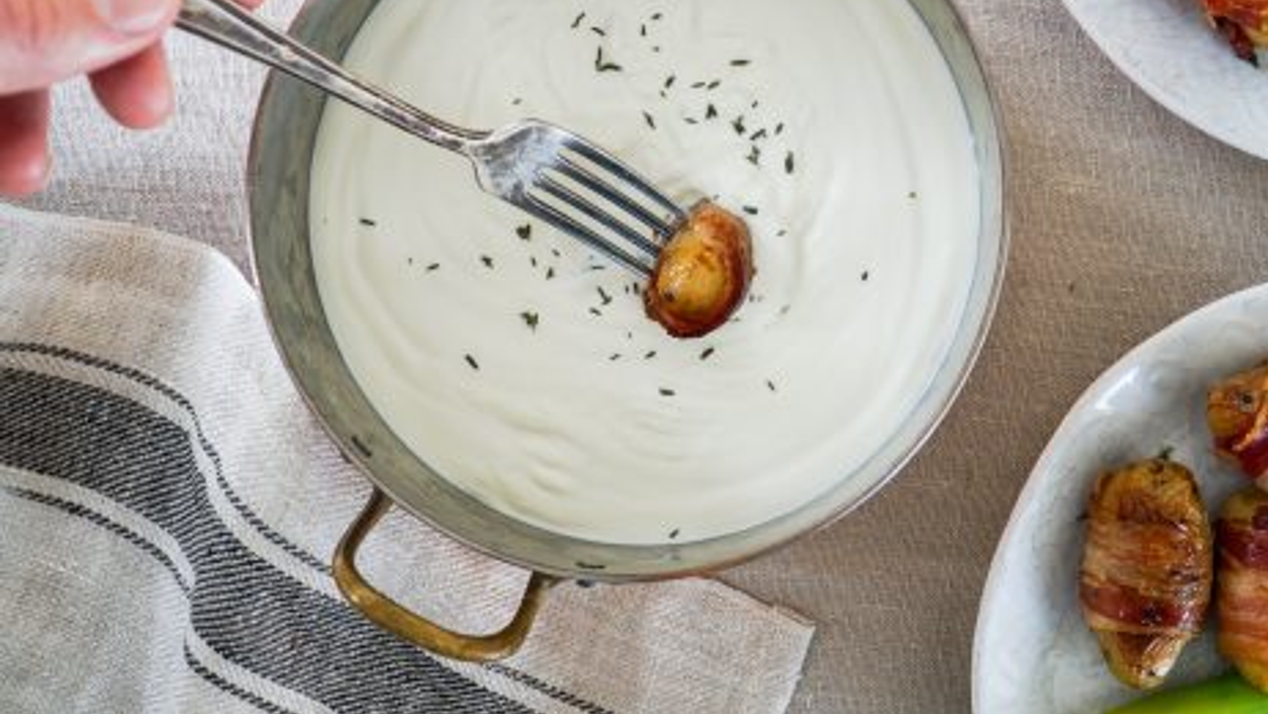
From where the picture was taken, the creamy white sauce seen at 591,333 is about 75.4 centimetres away.
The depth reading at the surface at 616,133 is 74.6 centimetres.
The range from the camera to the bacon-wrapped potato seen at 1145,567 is 75.1 centimetres.
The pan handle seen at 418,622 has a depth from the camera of 70.4 centimetres.
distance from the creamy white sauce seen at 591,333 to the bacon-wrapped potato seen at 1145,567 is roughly 18.2 centimetres
